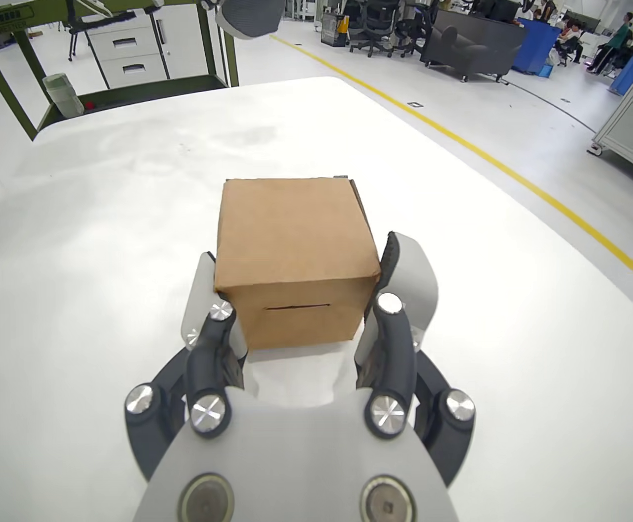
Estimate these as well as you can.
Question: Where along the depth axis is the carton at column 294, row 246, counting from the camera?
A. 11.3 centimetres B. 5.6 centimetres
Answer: A

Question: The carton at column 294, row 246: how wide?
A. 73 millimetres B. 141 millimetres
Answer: A

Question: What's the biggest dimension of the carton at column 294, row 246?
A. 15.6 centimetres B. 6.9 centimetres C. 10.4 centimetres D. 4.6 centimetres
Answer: C

